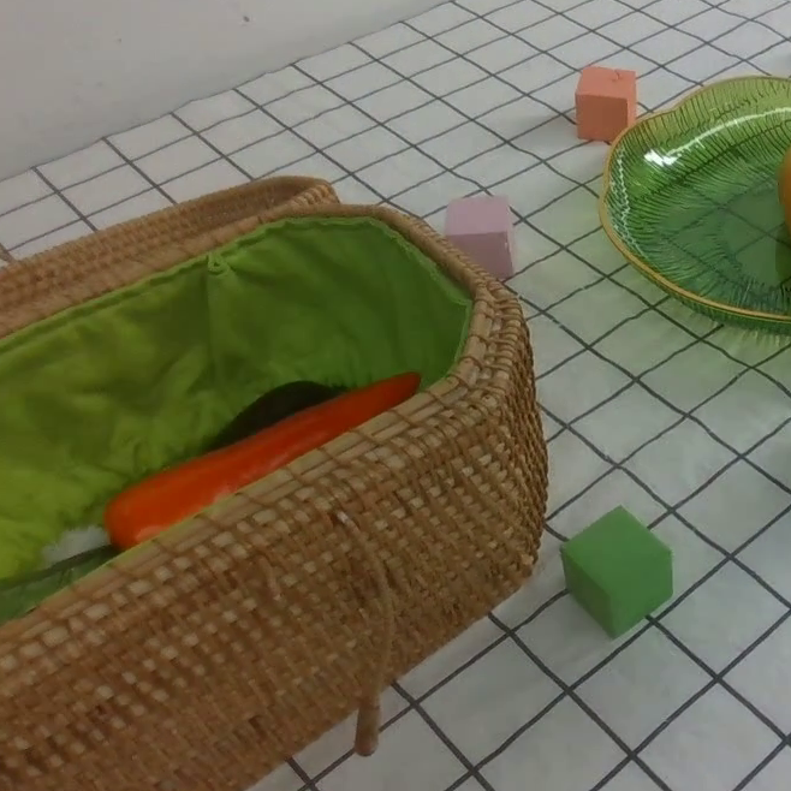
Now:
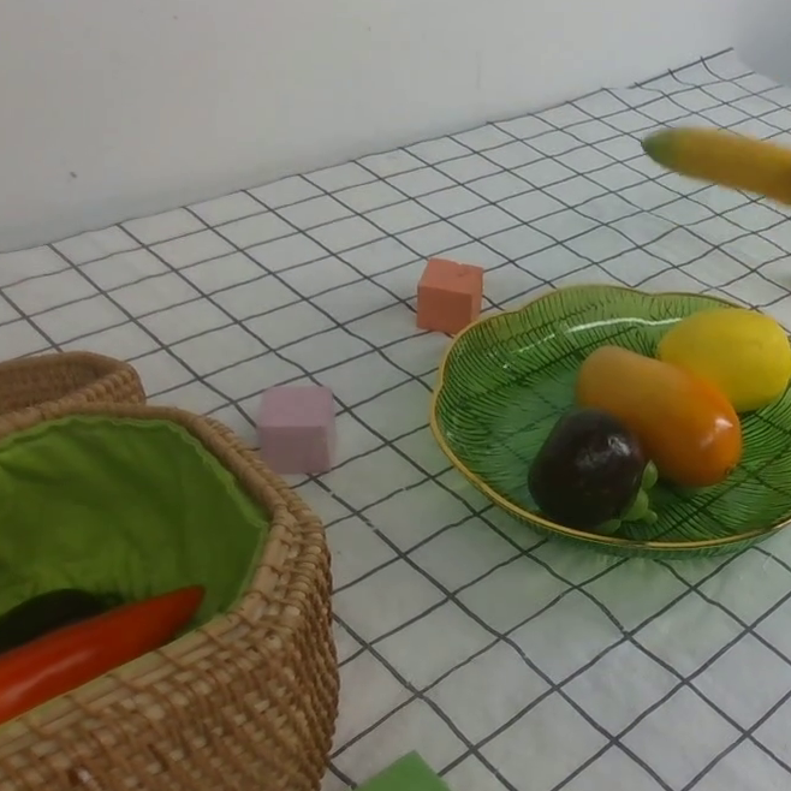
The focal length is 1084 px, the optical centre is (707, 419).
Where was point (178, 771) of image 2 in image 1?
[420, 517]
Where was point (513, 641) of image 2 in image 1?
[698, 418]
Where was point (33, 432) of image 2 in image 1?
[253, 235]
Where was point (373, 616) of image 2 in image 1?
[568, 400]
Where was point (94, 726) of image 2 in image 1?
[345, 475]
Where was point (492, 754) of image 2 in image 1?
[689, 514]
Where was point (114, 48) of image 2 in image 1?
out of view
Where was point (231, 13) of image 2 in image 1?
out of view
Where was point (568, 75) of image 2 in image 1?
out of view
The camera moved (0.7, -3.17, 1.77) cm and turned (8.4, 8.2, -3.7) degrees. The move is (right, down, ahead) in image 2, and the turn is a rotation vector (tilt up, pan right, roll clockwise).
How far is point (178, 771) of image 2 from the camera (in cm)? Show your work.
Same point in image 1: (420, 517)
Lens distortion: small
Corrected for the turn = (420, 517) rotated by (-8.4, -8.2, 3.7) degrees = (225, 664)
Parallax in y = 664 − 771 = -107 px
Pixels from centre = 664 − 419 = 245 px
Depth = (focal length × move down − pixels from centre × move ahead) / parallax = (1084 × (-3.17) − 245 × 1.77) / (-107) = (-3436.28 − 433.65) / (-107) = -3869.93 / (-107) = 36.2 cm
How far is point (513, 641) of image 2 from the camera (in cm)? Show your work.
Same point in image 1: (698, 418)
Lens distortion: small
Corrected for the turn = (698, 418) rotated by (-8.4, -8.2, 3.7) degrees = (535, 573)
Parallax in y = 573 − 641 = -68 px
Pixels from centre = 573 − 419 = 154 px
Depth = (focal length × move down − pixels from centre × move ahead) / parallax = (1084 × (-3.17) − 154 × 1.77) / (-68) = (-3436.28 − 272.58) / (-68) = -3708.86 / (-68) = 54.5 cm
